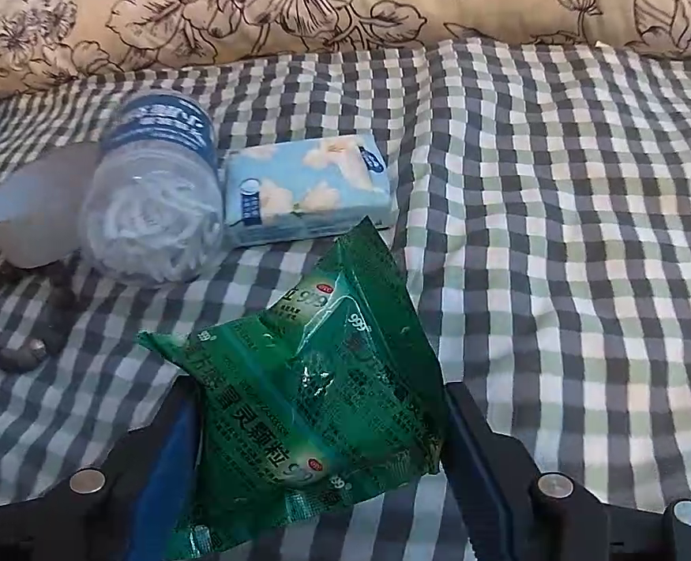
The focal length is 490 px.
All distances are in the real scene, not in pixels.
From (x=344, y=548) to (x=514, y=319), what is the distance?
0.103 meters

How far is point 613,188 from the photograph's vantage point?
21.1cm

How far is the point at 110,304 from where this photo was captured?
20.8 cm

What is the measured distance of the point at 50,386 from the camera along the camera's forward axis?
18.3cm

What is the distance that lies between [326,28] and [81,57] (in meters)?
0.206

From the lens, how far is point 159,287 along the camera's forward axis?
20.6 centimetres

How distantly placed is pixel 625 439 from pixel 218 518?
0.437 ft

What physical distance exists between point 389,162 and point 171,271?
0.389 feet

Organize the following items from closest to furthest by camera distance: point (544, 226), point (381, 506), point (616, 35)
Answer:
point (381, 506)
point (544, 226)
point (616, 35)

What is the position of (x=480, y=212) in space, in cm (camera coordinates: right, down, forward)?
(6.1, -3.0, 21.3)

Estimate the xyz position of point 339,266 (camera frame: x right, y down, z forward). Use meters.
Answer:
(-0.001, -0.004, 0.123)

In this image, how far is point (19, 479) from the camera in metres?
0.153

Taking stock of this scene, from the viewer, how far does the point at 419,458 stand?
11.1 cm

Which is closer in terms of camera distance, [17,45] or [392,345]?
[392,345]

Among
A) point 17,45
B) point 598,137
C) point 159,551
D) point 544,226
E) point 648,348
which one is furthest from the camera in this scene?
point 17,45

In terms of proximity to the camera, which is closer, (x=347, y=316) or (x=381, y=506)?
(x=347, y=316)

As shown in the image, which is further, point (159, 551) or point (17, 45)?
point (17, 45)

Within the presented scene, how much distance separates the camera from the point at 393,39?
0.301 metres

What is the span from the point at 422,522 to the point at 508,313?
0.085 meters

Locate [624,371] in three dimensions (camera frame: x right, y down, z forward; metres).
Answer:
(0.104, 0.034, 0.158)

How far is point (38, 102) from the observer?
35.1cm

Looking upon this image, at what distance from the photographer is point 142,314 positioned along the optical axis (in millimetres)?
201

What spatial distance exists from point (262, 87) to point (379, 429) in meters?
0.251
